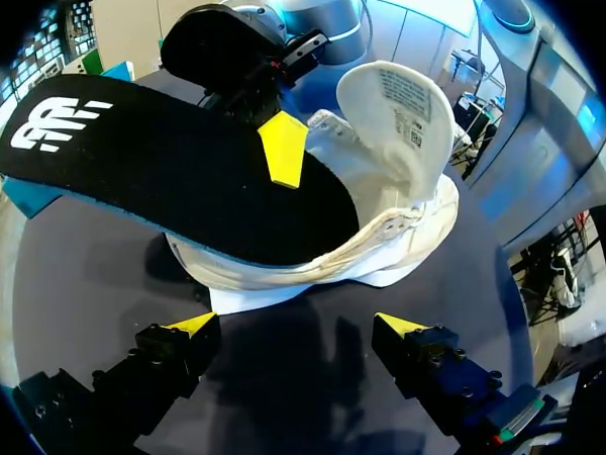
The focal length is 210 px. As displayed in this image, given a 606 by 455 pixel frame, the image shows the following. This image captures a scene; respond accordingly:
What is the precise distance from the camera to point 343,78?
0.099 m

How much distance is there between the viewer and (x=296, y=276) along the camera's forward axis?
0.114 metres

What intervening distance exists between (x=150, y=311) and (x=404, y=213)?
0.227 m

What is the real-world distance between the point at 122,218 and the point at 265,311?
22.1 cm

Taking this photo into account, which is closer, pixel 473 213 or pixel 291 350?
pixel 291 350

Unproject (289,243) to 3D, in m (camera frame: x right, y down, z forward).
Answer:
(-0.007, 0.008, 0.104)

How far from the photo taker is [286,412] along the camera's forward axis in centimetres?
12.8

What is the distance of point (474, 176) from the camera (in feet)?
1.812

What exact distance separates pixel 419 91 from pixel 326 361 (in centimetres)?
19.9

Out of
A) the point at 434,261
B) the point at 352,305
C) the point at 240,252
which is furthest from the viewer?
the point at 434,261

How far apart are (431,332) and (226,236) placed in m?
0.093

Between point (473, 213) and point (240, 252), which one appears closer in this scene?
point (240, 252)

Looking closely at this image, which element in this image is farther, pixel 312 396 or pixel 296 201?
pixel 312 396

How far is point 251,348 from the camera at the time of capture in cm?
15.5

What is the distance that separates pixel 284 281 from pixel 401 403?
0.170m

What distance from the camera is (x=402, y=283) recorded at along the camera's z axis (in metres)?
0.196

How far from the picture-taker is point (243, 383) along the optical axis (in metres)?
0.138

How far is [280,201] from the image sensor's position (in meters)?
0.107

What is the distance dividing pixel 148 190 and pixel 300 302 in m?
0.154

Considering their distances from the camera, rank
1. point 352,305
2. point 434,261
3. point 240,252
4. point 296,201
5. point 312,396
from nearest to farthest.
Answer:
point 240,252 → point 296,201 → point 312,396 → point 352,305 → point 434,261

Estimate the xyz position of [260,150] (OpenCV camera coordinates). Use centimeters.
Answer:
(-2.2, -4.1, 10.6)

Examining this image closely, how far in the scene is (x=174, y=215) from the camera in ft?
0.210

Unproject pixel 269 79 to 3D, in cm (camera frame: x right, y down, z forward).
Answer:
(-2.2, -10.0, 11.8)
